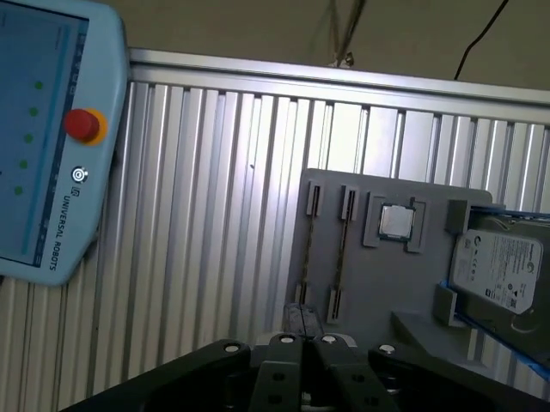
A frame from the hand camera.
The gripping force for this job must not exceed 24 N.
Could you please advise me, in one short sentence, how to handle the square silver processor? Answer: Hold it gently by its edges and avoid touching the contacts underneath.
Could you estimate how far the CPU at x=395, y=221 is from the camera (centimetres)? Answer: 35.5 cm
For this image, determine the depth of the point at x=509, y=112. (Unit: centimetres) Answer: 36.6 cm
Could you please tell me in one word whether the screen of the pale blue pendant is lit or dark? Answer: Lit
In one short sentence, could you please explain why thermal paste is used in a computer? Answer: It fills tiny gaps so that heat passes better from the processor to its cooler.
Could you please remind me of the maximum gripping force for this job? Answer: No more than 24 N.
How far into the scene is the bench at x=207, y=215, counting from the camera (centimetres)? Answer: 38.0 cm
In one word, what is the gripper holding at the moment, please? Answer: Nothing
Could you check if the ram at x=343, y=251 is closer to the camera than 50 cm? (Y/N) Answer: Y
